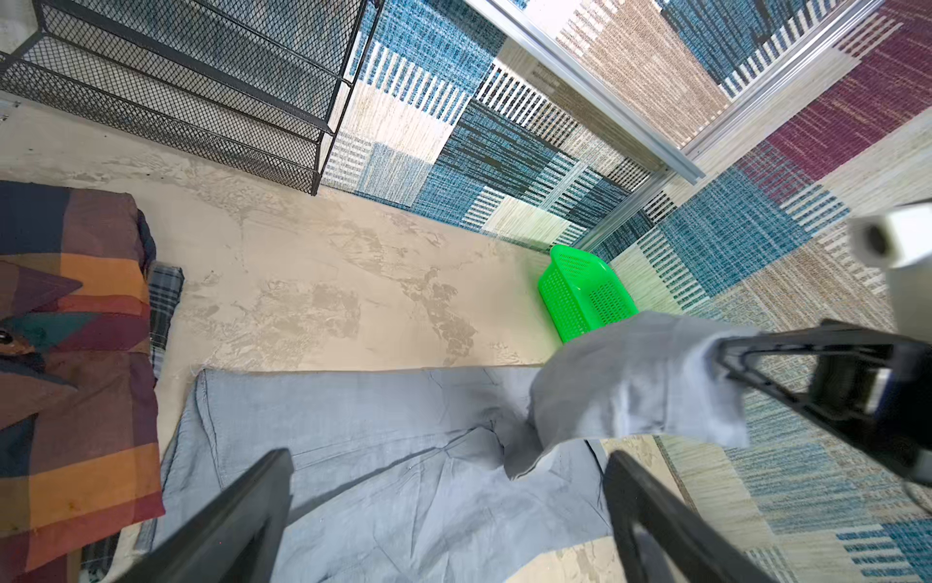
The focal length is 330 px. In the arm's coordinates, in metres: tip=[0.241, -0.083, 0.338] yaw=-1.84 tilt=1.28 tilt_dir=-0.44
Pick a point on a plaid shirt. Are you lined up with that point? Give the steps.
Plaid shirt: at (79, 444)
Spot straight below the gripper: (262, 576)
Gap right in the image: about -0.155 m
Gap up in the image: about 0.058 m
Image right, in the arm's axes = (cos(yaw), sin(yaw)) = (cos(-1.84), sin(-1.84)) = (-0.266, -0.964)
Image up, in the arm's axes = (-sin(yaw), cos(yaw)) = (0.964, -0.266)
Move = gap right * image right + gap up * image up = -0.155 * (-0.266, -0.964) + 0.058 * (0.964, -0.266) = (0.097, 0.134) m
Target = tip + move = (0.241, -0.083) + (0.097, 0.134) = (0.338, 0.051) m
Length of the move = sqrt(0.097^2 + 0.134^2) = 0.165 m
Lined up (within 0.02 m)? 0.165 >= 0.02, so no
